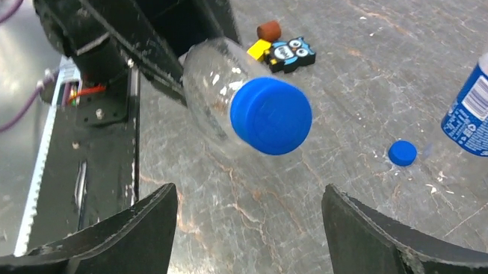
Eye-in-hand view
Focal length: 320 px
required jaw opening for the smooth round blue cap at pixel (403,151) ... 1.2 inches
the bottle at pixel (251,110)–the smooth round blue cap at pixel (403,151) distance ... 12.2 inches
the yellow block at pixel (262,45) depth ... 19.7 inches
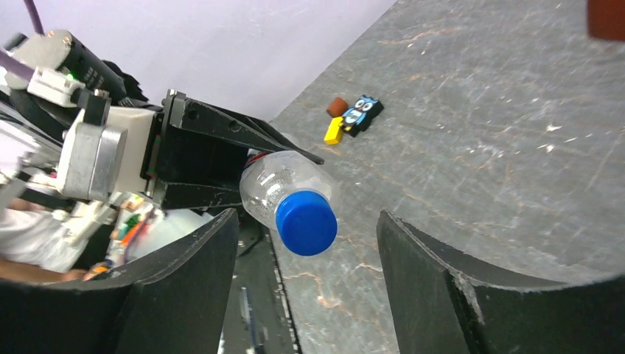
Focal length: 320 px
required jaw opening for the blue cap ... 1.1 inches
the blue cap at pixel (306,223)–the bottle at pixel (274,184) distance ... 2.0 inches
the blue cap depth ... 6.2 inches
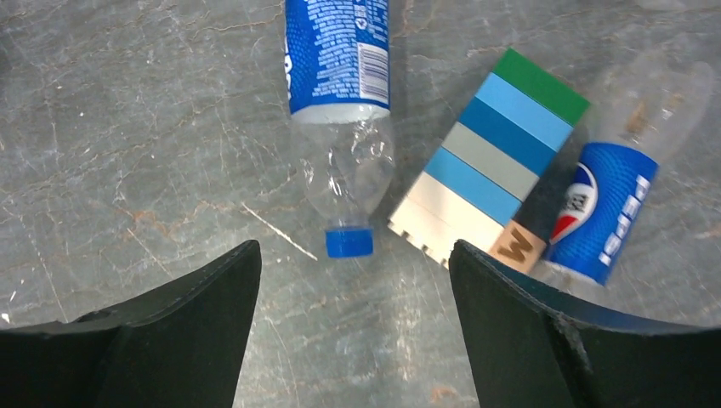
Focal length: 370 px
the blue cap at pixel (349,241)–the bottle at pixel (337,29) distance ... 4.9 inches
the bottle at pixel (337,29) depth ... 8.4 inches
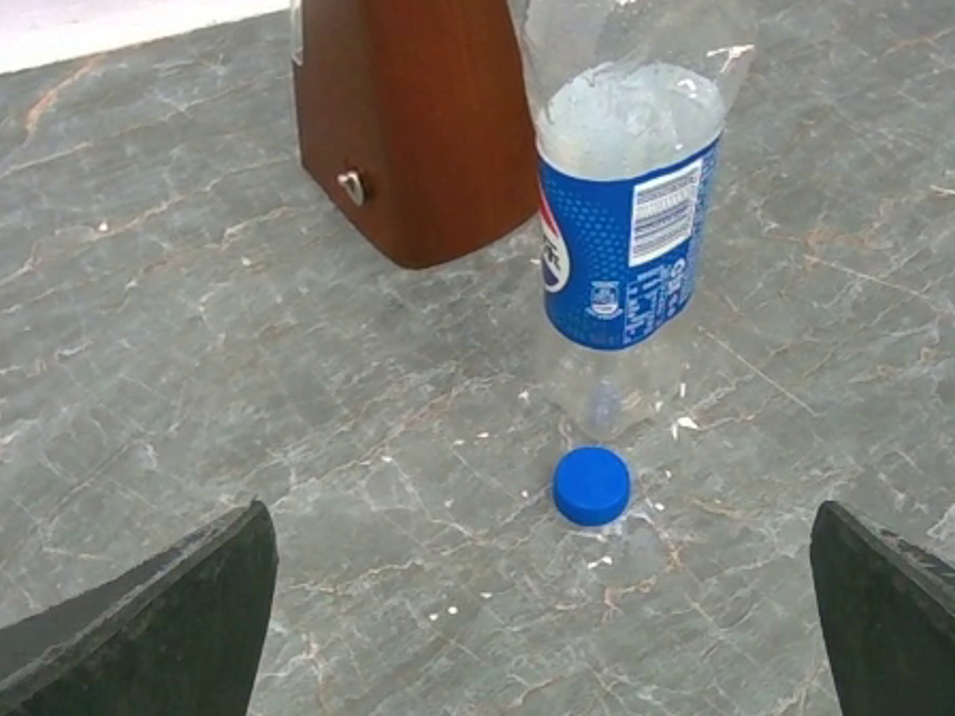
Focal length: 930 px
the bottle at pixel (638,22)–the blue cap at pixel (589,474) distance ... 7.0 inches
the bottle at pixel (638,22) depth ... 9.0 inches
